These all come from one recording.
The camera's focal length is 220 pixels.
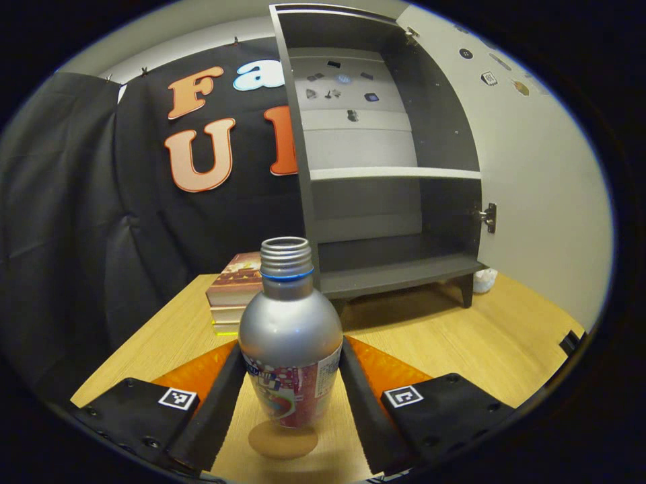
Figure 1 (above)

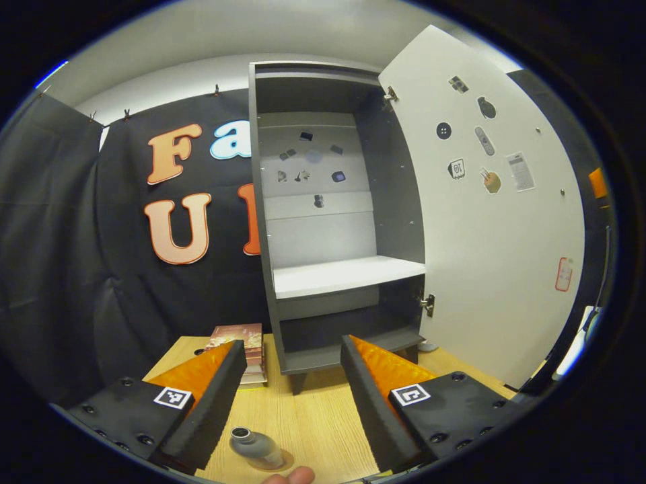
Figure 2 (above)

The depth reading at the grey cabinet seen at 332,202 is 67.3 cm.
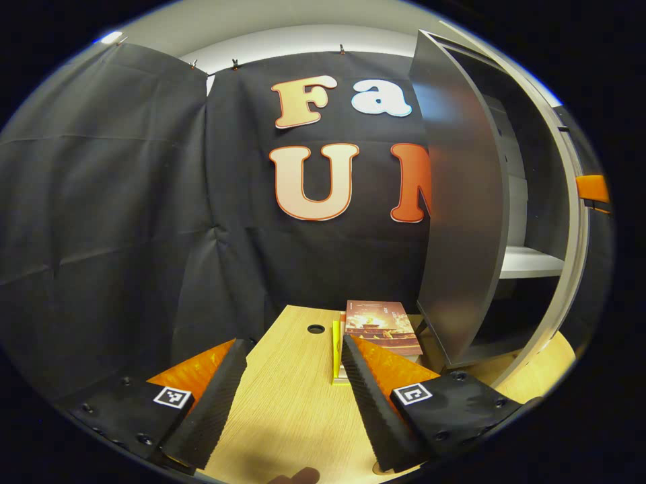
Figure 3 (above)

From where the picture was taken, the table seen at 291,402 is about 32.3 cm away.
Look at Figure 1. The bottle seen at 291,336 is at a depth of 9.4 cm.
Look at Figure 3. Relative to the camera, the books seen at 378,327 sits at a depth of 48.2 cm.
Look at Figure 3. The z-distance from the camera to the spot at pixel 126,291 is 40.0 cm.
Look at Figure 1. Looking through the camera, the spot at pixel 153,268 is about 72.7 cm away.
